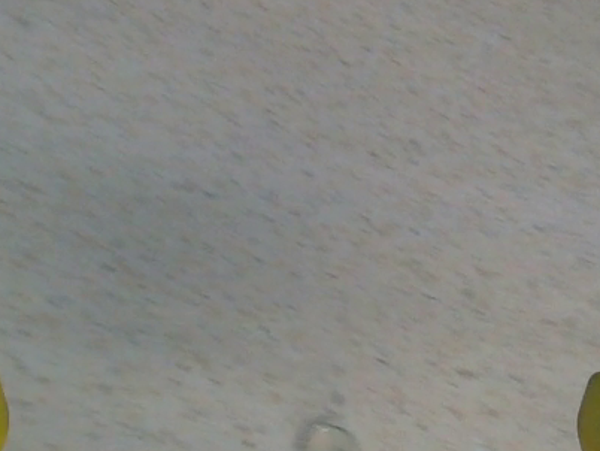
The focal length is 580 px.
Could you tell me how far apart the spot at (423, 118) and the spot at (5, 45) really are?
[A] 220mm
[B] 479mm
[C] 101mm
A
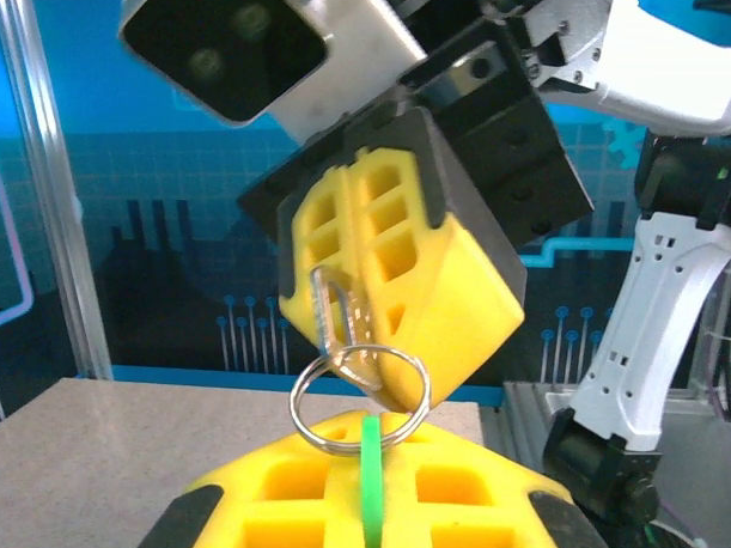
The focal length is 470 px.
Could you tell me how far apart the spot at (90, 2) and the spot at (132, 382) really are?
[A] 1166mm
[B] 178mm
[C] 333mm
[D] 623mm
D
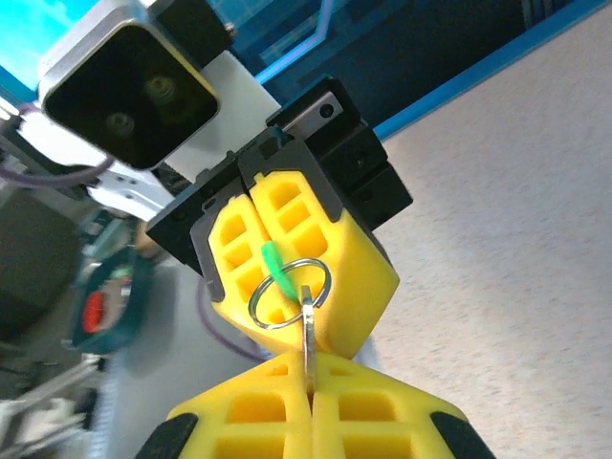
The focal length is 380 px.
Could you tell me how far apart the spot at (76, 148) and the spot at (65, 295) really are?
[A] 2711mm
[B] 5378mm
A
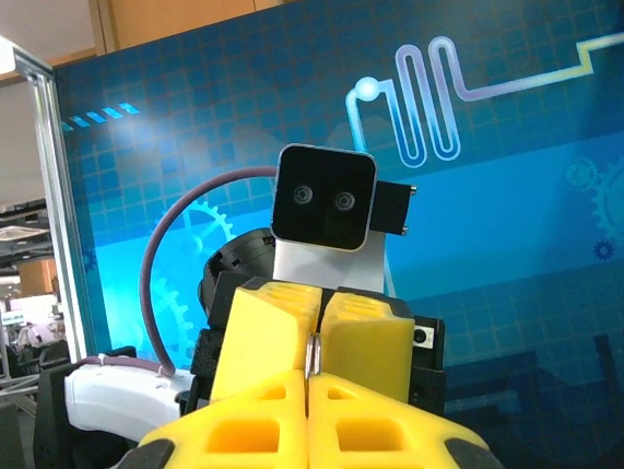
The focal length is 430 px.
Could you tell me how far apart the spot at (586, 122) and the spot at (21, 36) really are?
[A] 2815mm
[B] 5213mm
A
